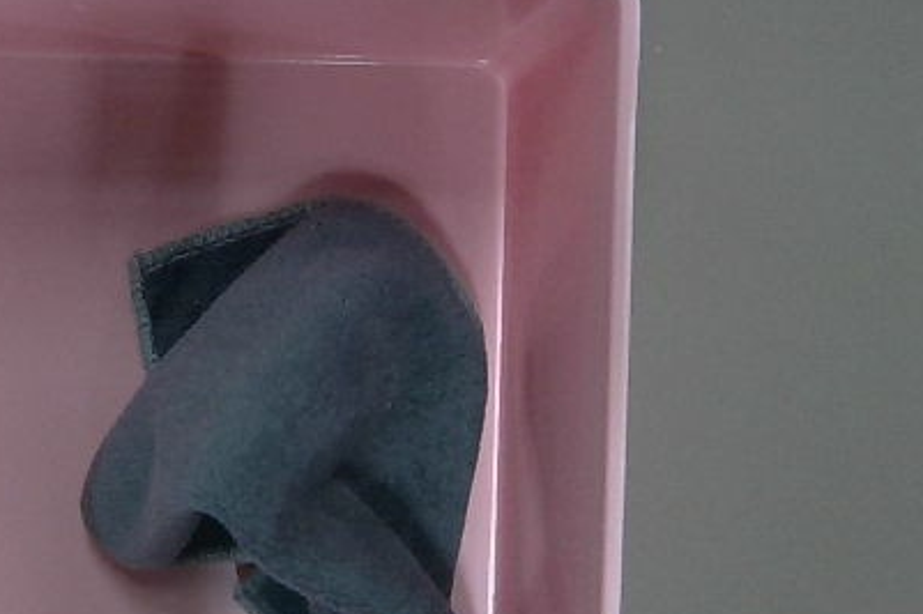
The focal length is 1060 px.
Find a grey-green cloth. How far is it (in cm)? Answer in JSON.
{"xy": [298, 435], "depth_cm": 27.1}
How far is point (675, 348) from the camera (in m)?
0.340
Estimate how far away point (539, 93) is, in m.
0.304
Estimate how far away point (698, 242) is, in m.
0.339
